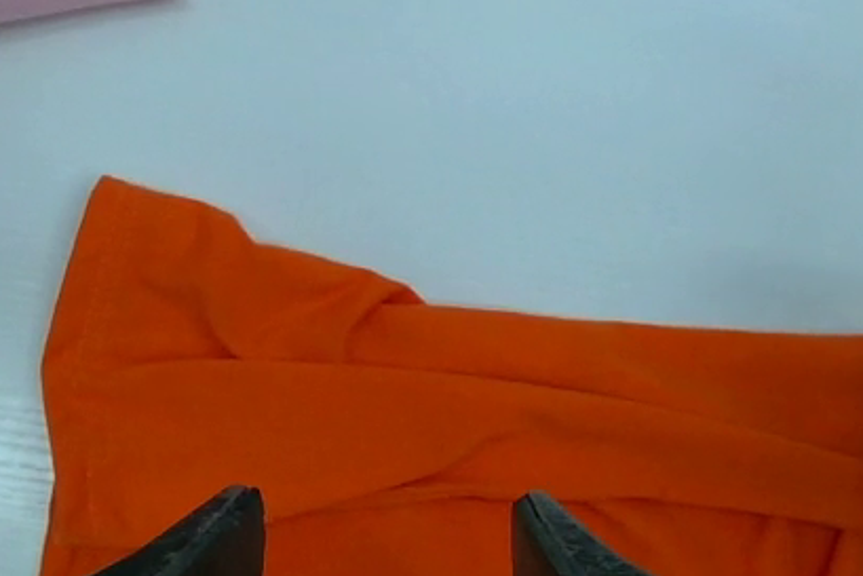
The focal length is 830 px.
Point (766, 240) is 0.0 centimetres above the work surface.
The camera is 31.7 centimetres above the work surface.
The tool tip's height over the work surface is 17.0 centimetres.
